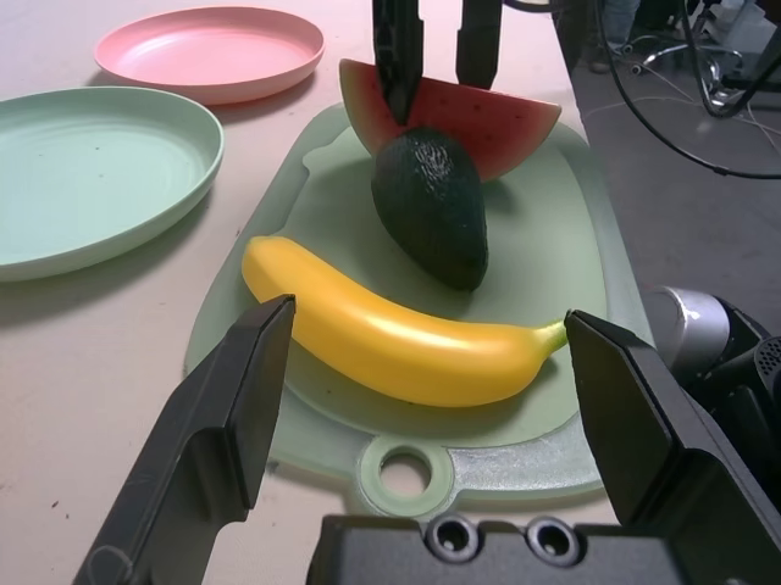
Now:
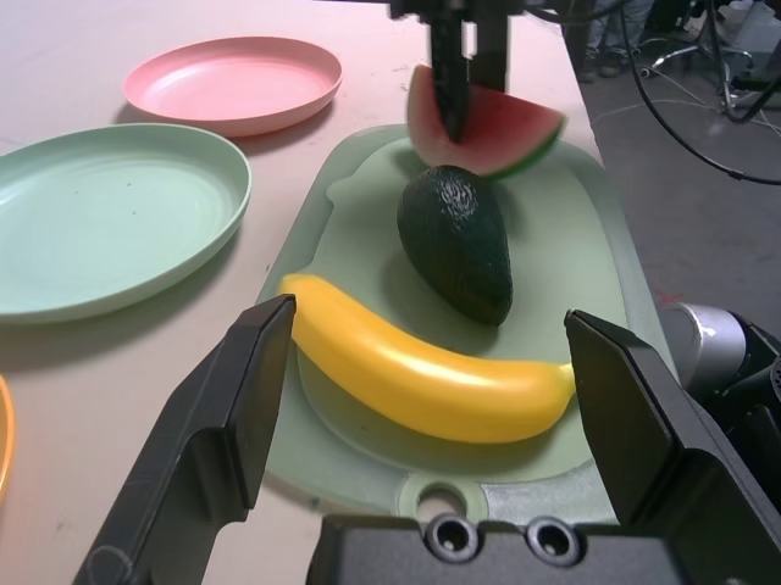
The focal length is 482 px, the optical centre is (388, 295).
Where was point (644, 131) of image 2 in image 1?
[635, 126]
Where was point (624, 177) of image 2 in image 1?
[613, 172]
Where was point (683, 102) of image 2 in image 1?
[674, 100]
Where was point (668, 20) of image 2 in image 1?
[658, 19]
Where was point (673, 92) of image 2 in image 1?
[663, 89]
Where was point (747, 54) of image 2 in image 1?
[737, 53]
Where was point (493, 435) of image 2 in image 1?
[462, 397]
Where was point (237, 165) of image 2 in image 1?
[210, 131]
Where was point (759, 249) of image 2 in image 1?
[744, 245]
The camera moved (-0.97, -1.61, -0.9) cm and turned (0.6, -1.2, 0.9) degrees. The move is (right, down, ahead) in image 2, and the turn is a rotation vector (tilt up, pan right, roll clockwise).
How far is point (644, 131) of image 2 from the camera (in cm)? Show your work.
Same point in image 1: (635, 126)
Lens distortion: small
Without the rotation = (635, 126) rotated by (-0.6, 1.2, -0.9) degrees = (644, 126)
Parallax in y = 126 - 131 = -5 px, too small to triangulate
Depth: about 204.9 cm
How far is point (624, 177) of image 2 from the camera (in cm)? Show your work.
Same point in image 1: (613, 172)
Lens distortion: small
Without the rotation = (613, 172) rotated by (-0.6, 1.2, -0.9) degrees = (623, 173)
Parallax in y = 173 - 177 = -4 px, too small to triangulate
Depth: about 180.2 cm
